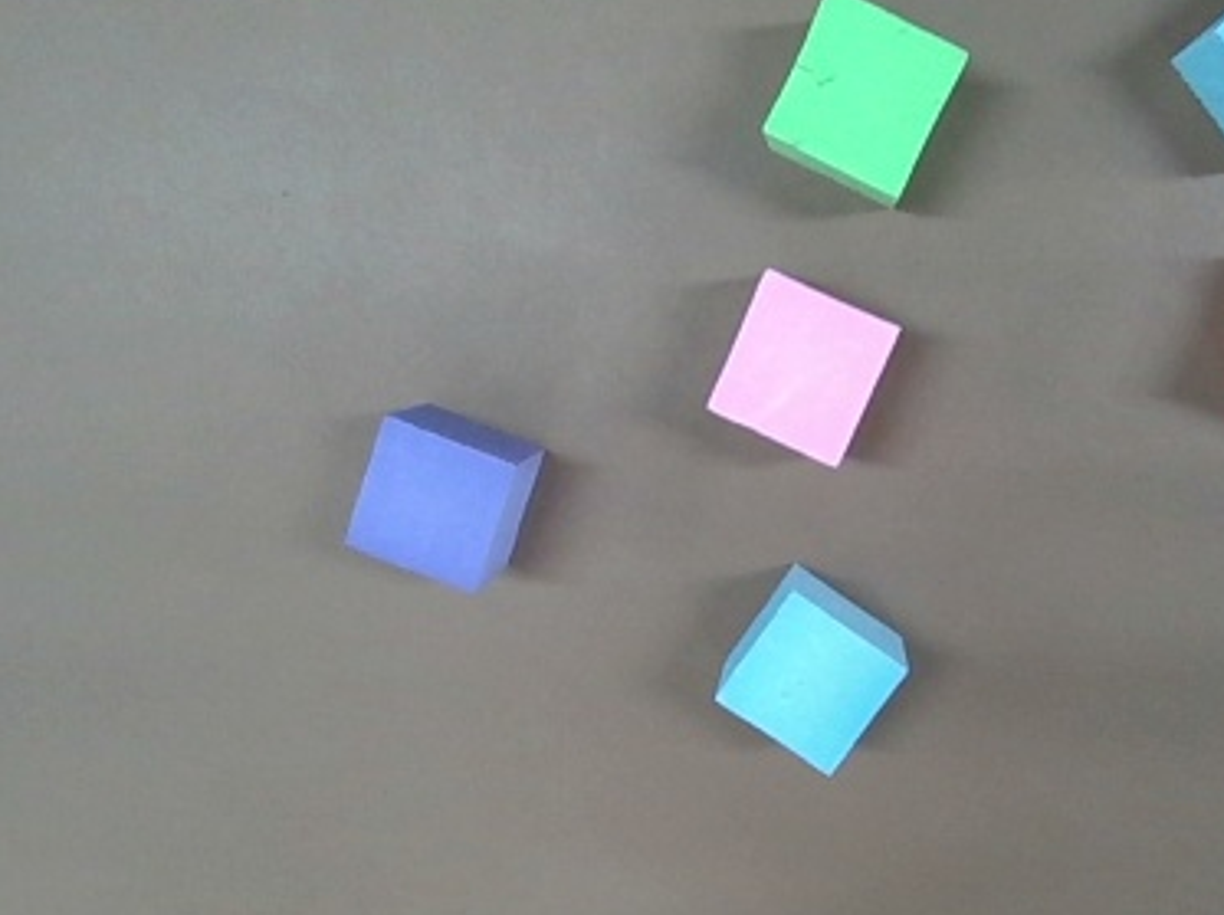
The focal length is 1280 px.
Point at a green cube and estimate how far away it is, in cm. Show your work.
Location: (871, 80)
Edges: (824, 171), (898, 21)
Span in the image = √((898 − 824)² + (171 − 21)²) = 167 px
Physical span ≈ 6.2 cm
Depth = focal length × physical span ÷ span in the image = 1280 × 6.2 ÷ 167 = 47.5 cm
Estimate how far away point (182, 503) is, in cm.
60.2
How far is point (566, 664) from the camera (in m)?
0.610
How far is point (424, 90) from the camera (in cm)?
55.5
